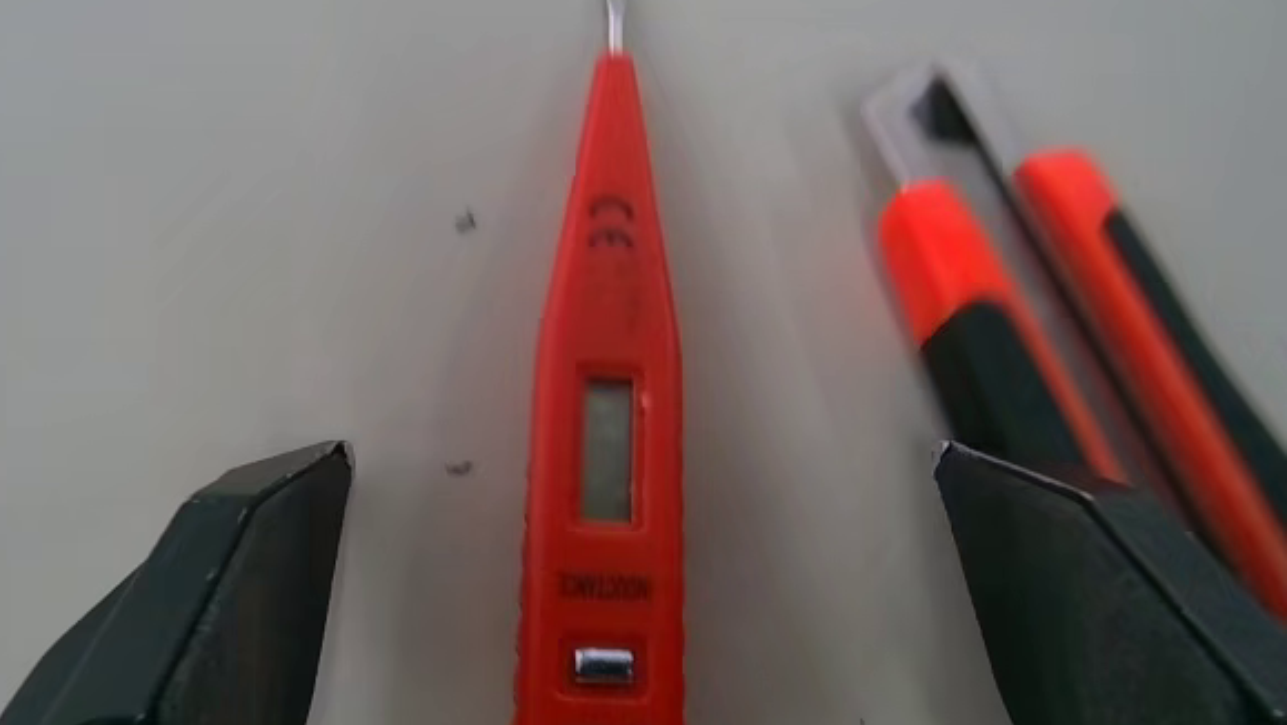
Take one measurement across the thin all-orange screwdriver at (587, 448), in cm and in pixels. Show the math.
Actual size ≈ 1.6 cm
Opposite edges: (530, 448), (681, 448)
Size in the image = 681 - 530 = 151 px
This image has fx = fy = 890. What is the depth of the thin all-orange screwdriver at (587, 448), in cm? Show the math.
Depth = focal length · actual size / size in the image = 890 · 1.6 / 151 = 9.4 cm
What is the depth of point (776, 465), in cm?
10.5
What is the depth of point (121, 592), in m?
0.068
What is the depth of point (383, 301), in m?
0.111
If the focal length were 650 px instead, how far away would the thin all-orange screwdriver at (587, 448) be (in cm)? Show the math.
Depth = focal length · actual size / size in the image = 650 · 1.6 / 151 = 6.9 cm
